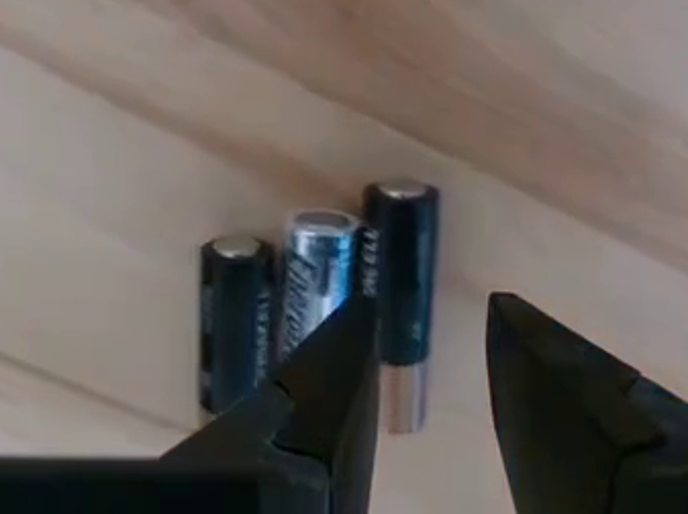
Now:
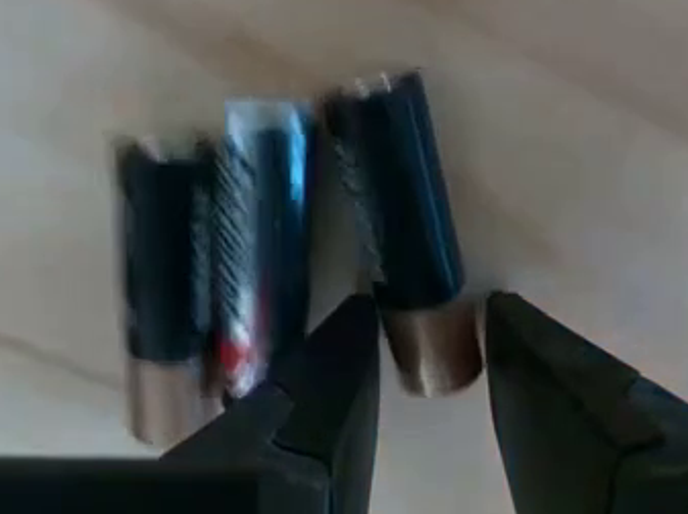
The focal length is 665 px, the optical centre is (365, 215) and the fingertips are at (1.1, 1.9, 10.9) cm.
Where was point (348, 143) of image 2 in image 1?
[377, 231]
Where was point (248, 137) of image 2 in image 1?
[308, 241]
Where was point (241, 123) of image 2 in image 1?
[303, 230]
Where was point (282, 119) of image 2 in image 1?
[334, 225]
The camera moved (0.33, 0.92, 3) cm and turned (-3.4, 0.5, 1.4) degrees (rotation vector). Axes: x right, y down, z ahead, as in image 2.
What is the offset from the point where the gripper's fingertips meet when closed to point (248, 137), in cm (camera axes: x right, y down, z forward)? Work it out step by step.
Same point in image 1: (308, 241)
Lens distortion: small
Corrected for the turn = (308, 241) rotated by (3.4, -0.5, -1.4) degrees = (302, 203)
Shift in y = 203 - 137 = 66 px
Pixels from centre = 203 - 215 = -12 px
Depth = (focal length * move down - pixels from centre * move ahead) / shift = (665 * 0.92 - (-12) * 3) / 66 = (611.8 - (-36)) / 66 = 647.8 / 66 = 9.8 cm
Right of the camera = (x - centre x) * depth / focal length = (248 - 365) * 9.8 / 665 = -1.7 cm
Down from the camera = (y - centre y) * depth / focal length = (137 - 215) * 9.8 / 665 = -1.1 cm
From the fingertips = (right, down, depth) - fingertips = (-1.7, -1.1, 9.8) - (1.1, 1.9, 10.9) = (-2.8, -3.0, -1.1) cm
If I closed now, would that point be between the fingertips? no
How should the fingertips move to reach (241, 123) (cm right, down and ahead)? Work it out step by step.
Same point in image 1: (303, 230)
Lens distortion: small
Corrected for the turn = (303, 230) rotated by (3.4, -0.5, -1.4) degrees = (297, 192)
Shift in y = 192 - 123 = 69 px
Pixels from centre = 192 - 215 = -23 px
Depth = (focal length * move down - pixels from centre * move ahead) / shift = (665 * 0.92 - (-23) * 3) / 69 = (611.8 - (-69)) / 69 = 680.8 / 69 = 9.9 cm
Right of the camera = (x - centre x) * depth / focal length = (241 - 365) * 9.9 / 665 = -1.8 cm
Down from the camera = (y - centre y) * depth / focal length = (123 - 215) * 9.9 / 665 = -1.4 cm
From the fingertips = (right, down, depth) - fingertips = (-1.8, -1.4, 9.9) - (1.1, 1.9, 10.9) = (-2.9, -3.3, -1.0) cm
If I closed now, would that point be between the fingertips? no
